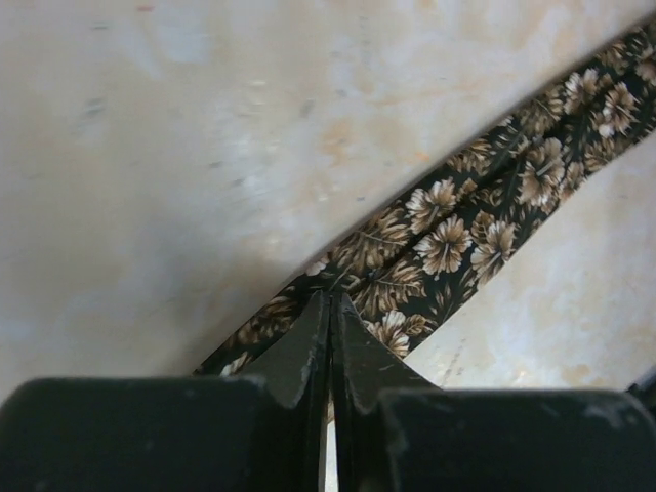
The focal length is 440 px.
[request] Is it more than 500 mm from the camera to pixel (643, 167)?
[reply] No
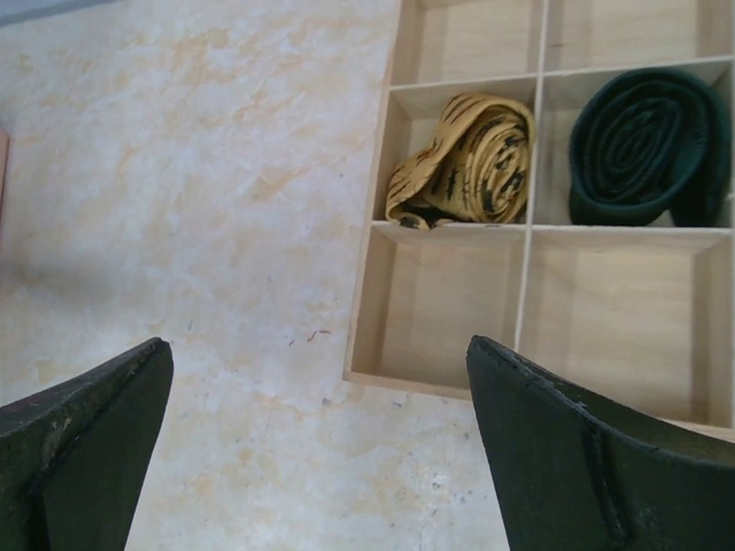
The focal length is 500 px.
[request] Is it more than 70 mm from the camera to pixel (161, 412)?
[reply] Yes
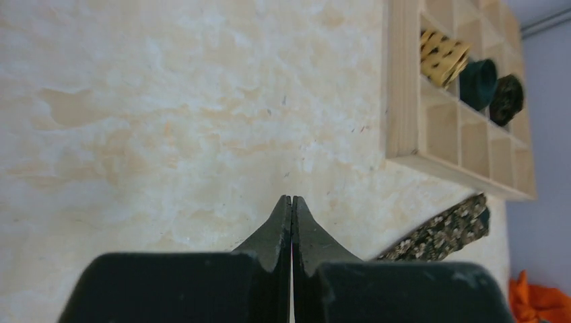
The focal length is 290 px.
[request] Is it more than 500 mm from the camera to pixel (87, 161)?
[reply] No
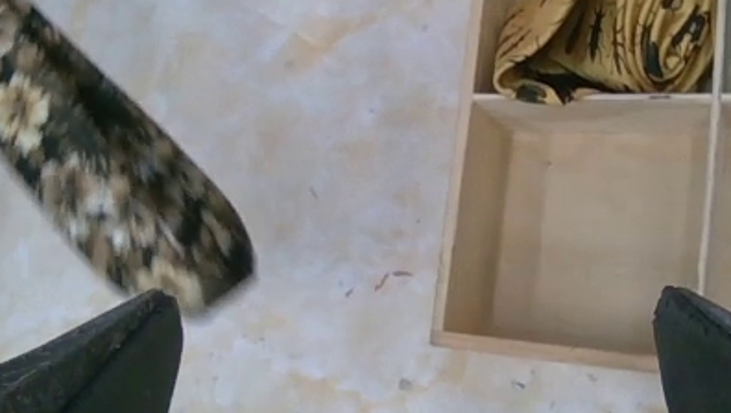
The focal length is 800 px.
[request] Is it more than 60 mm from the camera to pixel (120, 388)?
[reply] Yes
